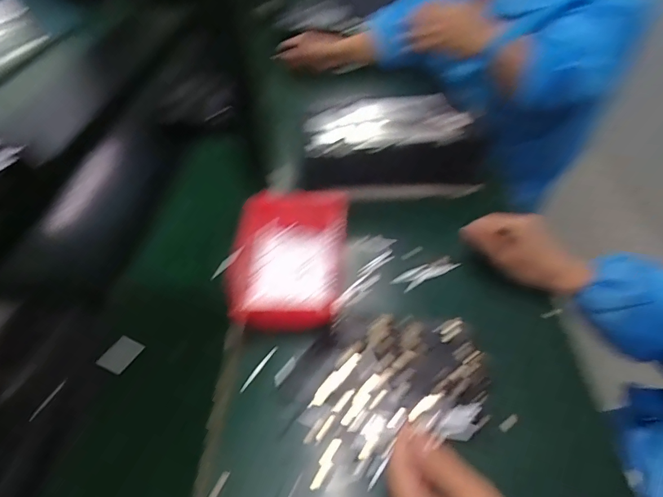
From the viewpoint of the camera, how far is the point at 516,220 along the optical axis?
1.612ft

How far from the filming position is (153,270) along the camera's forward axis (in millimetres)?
793

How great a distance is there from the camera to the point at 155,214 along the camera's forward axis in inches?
32.05

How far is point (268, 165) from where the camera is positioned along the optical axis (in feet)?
2.60

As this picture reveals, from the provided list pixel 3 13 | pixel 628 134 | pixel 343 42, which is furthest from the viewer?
pixel 3 13

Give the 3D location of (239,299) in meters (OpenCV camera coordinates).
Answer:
(-0.106, 0.059, 0.488)

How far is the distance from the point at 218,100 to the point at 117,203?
0.27 meters

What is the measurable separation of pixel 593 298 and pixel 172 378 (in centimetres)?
43.1

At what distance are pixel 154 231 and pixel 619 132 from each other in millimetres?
864

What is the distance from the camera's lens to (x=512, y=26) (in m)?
0.71

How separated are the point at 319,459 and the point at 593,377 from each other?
399 mm

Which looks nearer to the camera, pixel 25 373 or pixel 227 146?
pixel 25 373

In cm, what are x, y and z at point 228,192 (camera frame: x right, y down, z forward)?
(-20.3, -10.9, 82.8)

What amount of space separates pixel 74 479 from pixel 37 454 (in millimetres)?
34

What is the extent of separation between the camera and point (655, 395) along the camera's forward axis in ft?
1.77

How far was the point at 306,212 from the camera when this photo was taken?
0.51m

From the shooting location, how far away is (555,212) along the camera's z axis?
0.95 meters

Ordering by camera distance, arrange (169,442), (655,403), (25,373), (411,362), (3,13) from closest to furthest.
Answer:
1. (25,373)
2. (169,442)
3. (411,362)
4. (655,403)
5. (3,13)

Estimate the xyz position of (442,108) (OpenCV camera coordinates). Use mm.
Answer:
(170, -215, 648)

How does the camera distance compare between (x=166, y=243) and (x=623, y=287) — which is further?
(x=166, y=243)

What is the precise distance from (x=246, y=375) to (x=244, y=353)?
0.076 ft

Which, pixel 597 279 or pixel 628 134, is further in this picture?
pixel 628 134

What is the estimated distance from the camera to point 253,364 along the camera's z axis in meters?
0.42
